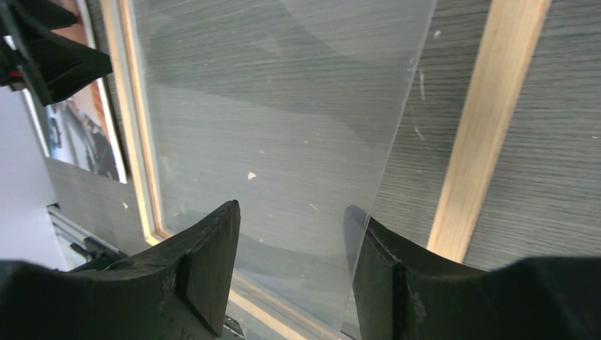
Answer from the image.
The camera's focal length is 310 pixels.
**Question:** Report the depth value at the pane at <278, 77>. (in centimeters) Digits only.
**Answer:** 21.4

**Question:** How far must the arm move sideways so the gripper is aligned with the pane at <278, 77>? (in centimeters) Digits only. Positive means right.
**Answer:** -0.9

